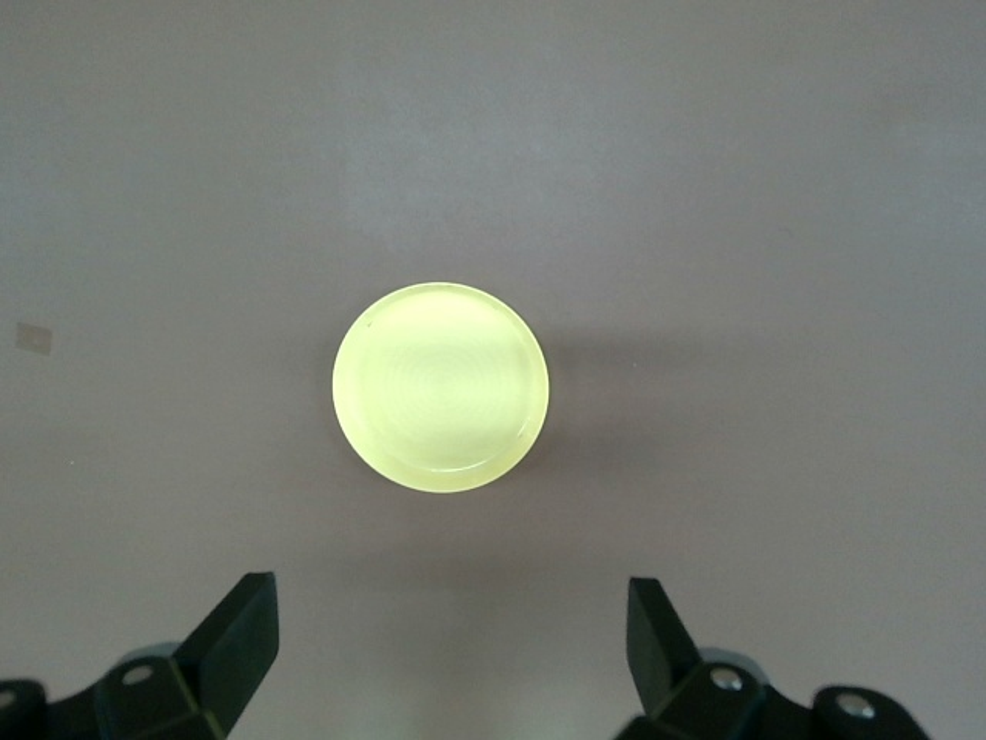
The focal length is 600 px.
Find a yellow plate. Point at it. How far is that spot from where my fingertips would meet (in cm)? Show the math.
Where the fingertips would meet: pixel (457, 589), depth ≈ 16.4 cm
Yellow plate: pixel (439, 376), depth ≈ 52.3 cm
Forward = object depth - fingertip depth = 52.3 - 16.4 = 35.9 cm
Right of the fingertips ≈ -3.9 cm
Down from the fingertips ≈ -5.6 cm
Total distance = √(forward² + right² + down²) = √(35.9² + (-3.9)² + (-5.6)²) = 36.5 cm
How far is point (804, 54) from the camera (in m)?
0.47
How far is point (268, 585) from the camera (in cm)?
14.5
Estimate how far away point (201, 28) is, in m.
0.47
